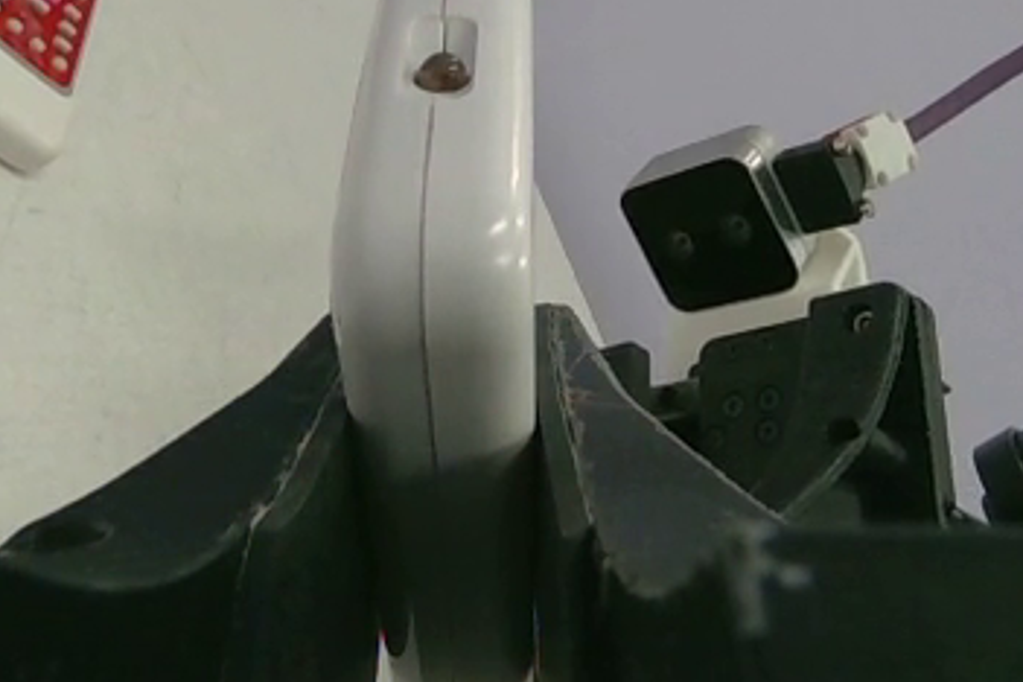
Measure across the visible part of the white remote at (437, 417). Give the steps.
True size: about 1.5 cm
Endpoints: (355, 418), (535, 416)
Size in the image = sqrt((535 - 355)^2 + (418 - 416)^2) = 180 px
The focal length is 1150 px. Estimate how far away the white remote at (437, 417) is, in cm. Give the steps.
Depth = focal length * true size / size in the image = 1150 * 1.5 / 180 = 9.6 cm
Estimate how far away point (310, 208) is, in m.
0.529
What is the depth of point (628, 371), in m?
0.295
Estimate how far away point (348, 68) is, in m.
0.648
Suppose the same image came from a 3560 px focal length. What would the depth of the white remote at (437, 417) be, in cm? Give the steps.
Depth = focal length * true size / size in the image = 3560 * 1.5 / 180 = 29.7 cm
